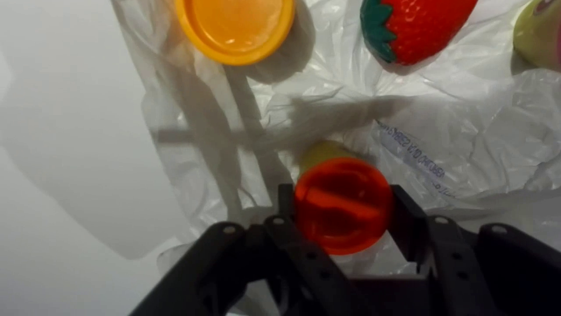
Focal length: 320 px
1. How far off is point (54, 77) from the strawberry at (416, 31) (millimeters)? Digits only.
231
2. Determine the distance from point (306, 139) to point (323, 252). Give it in millimeters. Digits only.
107
3. i need the depth for the red-lidded tub at (344, 220)
Give it in millimeters. Digits only.
154
4. Camera distance of the strawberry at (416, 31) (millimeters)? Digits only.
138
5. Please tell me whether point (323, 252) or point (54, 77) is farther from the camera.
point (54, 77)
6. i need the depth for point (503, 30)
Give it in millimeters. Digits only.
164
7. Is it more than 400 millimeters from the camera to point (306, 139)? Return a boolean.
false
